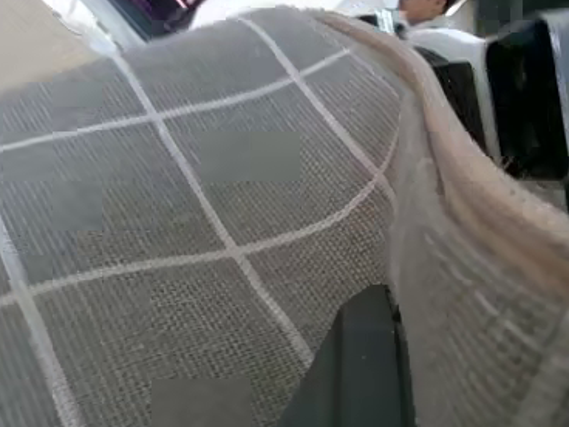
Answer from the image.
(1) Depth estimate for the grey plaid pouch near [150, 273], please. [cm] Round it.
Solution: 11
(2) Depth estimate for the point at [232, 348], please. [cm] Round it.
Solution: 10
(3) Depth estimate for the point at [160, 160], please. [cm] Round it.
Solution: 13
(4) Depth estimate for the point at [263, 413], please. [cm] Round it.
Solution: 9
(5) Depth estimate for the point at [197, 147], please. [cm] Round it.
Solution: 14
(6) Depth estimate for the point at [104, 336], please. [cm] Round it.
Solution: 10
